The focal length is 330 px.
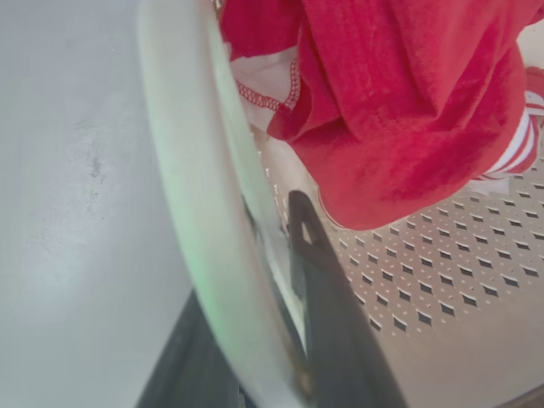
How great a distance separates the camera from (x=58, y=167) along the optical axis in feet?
1.045

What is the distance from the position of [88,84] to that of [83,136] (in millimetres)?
48

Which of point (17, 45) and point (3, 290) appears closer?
point (17, 45)

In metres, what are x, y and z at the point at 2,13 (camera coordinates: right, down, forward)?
(-0.220, -0.155, 0.257)

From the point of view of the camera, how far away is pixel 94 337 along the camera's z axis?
0.374 m

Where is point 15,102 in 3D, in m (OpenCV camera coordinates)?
(-0.227, -0.090, 0.290)

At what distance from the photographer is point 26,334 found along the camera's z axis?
1.260 feet

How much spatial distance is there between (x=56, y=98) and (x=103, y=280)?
0.185 metres

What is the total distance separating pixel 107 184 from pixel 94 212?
0.038 metres

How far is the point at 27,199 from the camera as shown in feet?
1.073

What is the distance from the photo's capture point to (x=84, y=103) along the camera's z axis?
29.9cm

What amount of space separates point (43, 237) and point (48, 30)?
0.201 metres

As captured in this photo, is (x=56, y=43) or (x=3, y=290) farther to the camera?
(x=3, y=290)

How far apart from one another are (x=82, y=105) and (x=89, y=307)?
218 millimetres

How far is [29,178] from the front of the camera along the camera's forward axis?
0.319 metres

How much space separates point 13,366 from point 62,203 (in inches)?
8.17

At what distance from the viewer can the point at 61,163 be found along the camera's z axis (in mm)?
317

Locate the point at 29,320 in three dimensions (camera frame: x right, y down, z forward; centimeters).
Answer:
(-27.1, 13.0, 38.1)

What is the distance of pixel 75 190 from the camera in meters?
0.329

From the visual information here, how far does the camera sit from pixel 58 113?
0.299 meters
